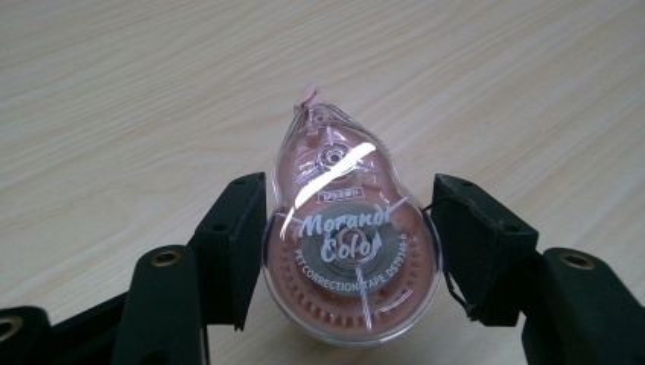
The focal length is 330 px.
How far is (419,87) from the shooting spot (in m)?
0.199

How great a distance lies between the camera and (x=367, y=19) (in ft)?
0.795

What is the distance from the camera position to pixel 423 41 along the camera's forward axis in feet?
0.735

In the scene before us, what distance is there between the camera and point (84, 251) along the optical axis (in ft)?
0.480

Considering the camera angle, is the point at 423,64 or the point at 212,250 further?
the point at 423,64

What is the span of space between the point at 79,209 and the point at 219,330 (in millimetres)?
96

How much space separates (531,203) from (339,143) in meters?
0.110

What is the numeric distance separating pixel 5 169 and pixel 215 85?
0.119 meters

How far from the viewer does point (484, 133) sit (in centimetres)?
17.7

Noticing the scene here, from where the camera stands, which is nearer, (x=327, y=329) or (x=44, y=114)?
(x=327, y=329)

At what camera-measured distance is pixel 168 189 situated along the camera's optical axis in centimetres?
16.4

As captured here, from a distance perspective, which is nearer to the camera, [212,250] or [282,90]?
[212,250]

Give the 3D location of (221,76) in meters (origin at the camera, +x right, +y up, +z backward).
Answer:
(-0.065, 0.068, -0.210)

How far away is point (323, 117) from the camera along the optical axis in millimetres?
107

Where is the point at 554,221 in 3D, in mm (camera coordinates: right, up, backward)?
(104, -17, -147)

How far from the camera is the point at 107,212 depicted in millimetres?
157

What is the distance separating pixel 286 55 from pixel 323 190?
6.35 inches
